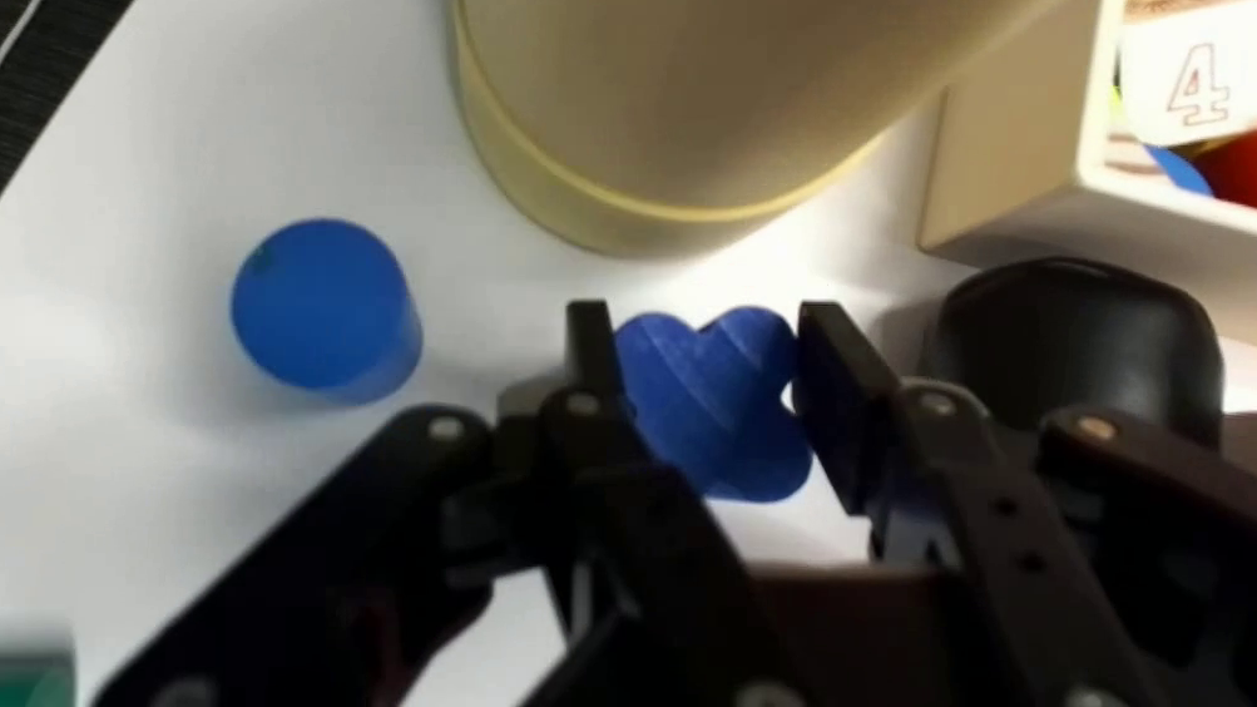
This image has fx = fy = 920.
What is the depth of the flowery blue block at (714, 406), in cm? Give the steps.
Actual span: about 3.2 cm
Edge pixels: (703, 327), (729, 500)
Span in the image = sqrt((729 - 703)^2 + (500 - 327)^2) = 175 px
Distance = focal length * actual span / span in the image = 920 * 3.2 / 175 = 16.8 cm
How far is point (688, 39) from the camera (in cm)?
11.2
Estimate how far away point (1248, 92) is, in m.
0.202
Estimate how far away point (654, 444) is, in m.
0.168
